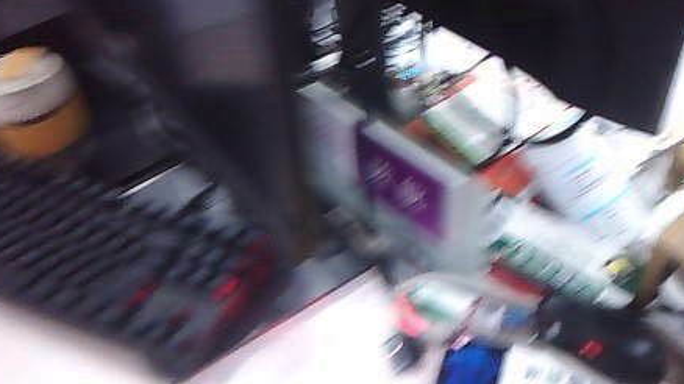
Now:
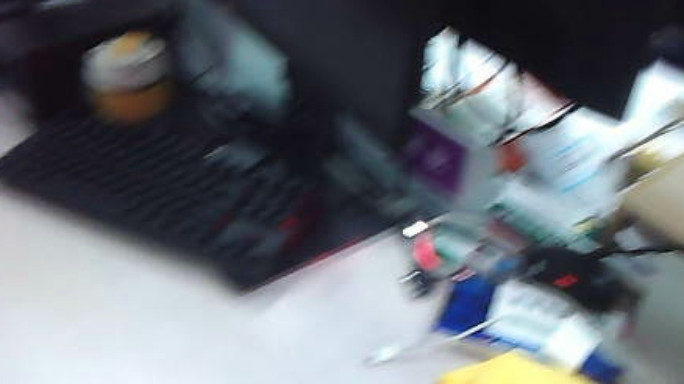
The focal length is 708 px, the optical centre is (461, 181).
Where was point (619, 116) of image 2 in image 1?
[653, 130]
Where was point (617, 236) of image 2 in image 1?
[657, 288]
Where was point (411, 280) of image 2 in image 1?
[394, 347]
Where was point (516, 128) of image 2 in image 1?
[514, 137]
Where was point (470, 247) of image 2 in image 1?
[467, 299]
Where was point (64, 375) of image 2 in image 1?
out of view
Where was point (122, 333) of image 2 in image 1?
out of view
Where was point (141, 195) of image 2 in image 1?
[40, 265]
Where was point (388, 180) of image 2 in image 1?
[359, 212]
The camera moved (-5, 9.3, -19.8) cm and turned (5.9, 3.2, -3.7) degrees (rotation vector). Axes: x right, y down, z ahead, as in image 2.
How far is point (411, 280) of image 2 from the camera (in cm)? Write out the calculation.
Same point in image 1: (394, 347)
Lens distortion: small
Without the rotation = (394, 347) rotated by (-5.9, -3.2, 3.7) degrees = (338, 421)
Shift in y = 421 - 280 = 141 px
Pixels from centre = 421 - 181 = 240 px
Depth = (focal length * move down - pixels from centre * move ahead) / shift = (708 * 9.3 - 240 * (-19.8)) / 141 = (6584.4 - (-4752)) / 141 = 11336.4 / 141 = 80.4 cm
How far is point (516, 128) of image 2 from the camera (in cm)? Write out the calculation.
Same point in image 1: (514, 137)
Lens distortion: small
Without the rotation = (514, 137) rotated by (-5.9, -3.2, 3.7) degrees = (475, 212)
Shift in y = 212 - 128 = 84 px
Pixels from centre = 212 - 181 = 31 px
Depth = (focal length * move down - pixels from centre * move ahead) / shift = (708 * 9.3 - 31 * (-19.8)) / 84 = (6584.4 - (-613.8)) / 84 = 7198.2 / 84 = 85.7 cm
